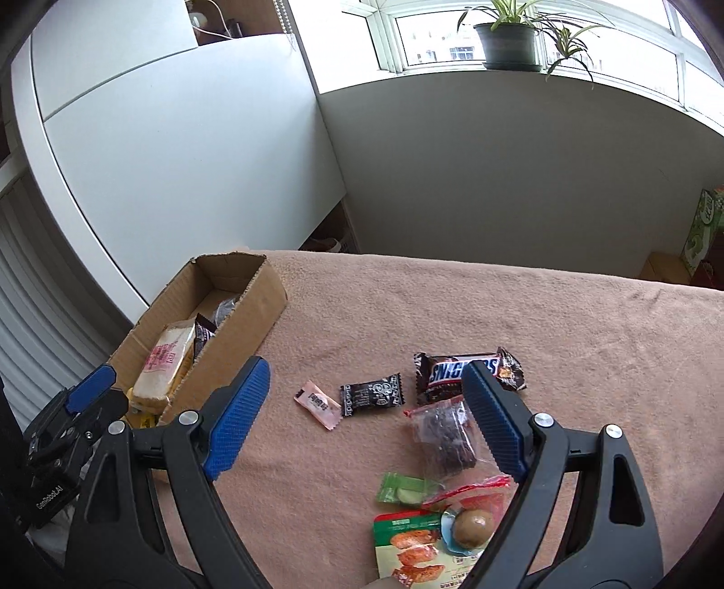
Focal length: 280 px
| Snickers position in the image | (443,374) |
